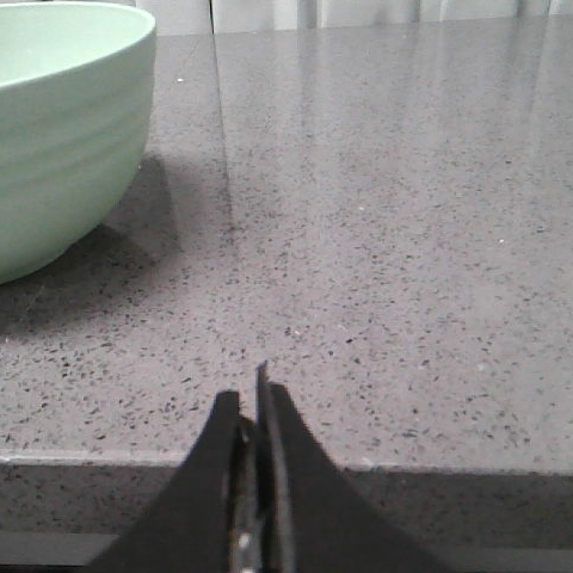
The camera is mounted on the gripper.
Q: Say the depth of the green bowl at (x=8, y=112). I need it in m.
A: The green bowl at (x=8, y=112) sits about 0.189 m away.
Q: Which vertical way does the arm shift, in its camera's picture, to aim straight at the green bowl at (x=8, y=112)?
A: It's up.
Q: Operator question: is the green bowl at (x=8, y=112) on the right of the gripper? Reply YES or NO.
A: NO
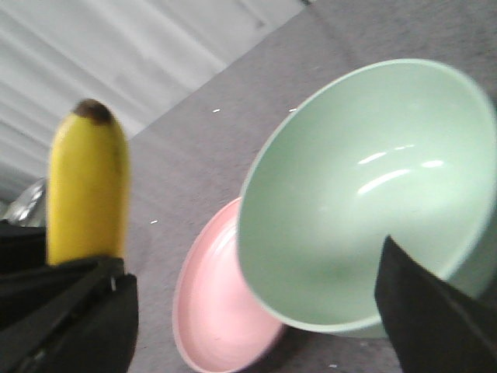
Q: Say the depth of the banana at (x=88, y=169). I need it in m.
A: The banana at (x=88, y=169) sits about 0.125 m away.
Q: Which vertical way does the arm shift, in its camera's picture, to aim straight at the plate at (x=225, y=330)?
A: It's down.
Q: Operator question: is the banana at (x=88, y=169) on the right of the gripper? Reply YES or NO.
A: NO
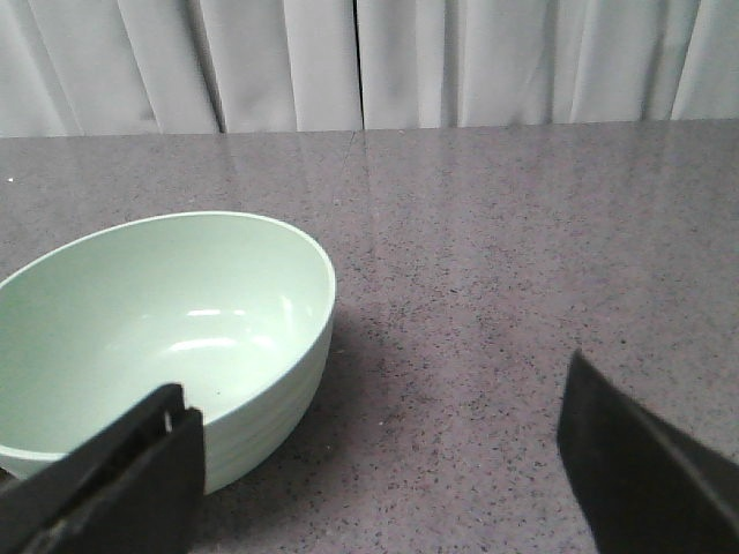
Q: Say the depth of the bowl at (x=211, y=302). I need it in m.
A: The bowl at (x=211, y=302) sits about 0.401 m away.
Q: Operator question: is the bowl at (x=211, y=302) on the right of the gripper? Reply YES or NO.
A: NO
